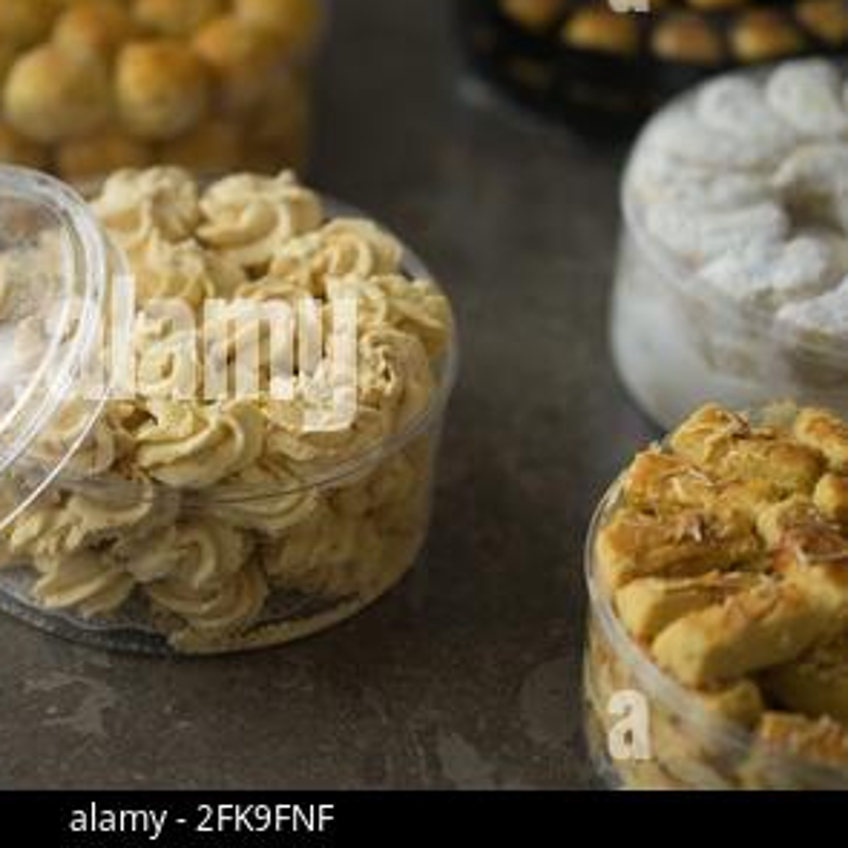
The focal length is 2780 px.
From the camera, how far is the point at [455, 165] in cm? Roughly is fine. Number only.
82
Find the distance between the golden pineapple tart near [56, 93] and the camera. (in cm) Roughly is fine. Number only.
74
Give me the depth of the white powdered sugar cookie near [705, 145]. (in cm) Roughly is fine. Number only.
72
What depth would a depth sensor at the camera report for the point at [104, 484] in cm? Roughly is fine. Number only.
64
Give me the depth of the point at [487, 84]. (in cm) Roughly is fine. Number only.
84
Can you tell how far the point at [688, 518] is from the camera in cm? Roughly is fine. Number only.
61
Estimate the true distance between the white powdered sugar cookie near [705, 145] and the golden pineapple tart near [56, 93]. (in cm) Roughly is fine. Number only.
17
